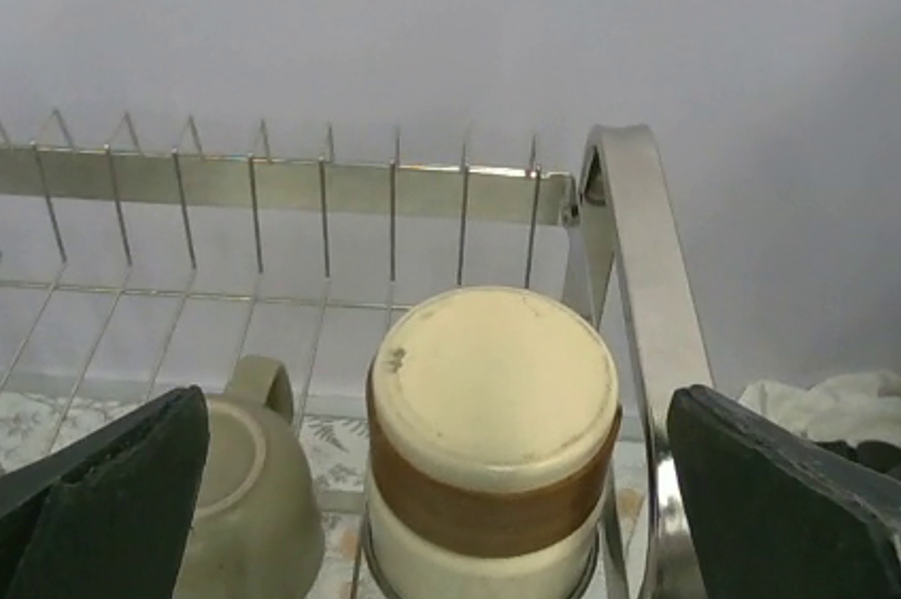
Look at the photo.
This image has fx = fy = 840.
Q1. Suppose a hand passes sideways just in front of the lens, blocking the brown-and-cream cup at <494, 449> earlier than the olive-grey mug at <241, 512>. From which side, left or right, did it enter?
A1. right

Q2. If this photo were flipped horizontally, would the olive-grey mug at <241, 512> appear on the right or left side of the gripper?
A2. right

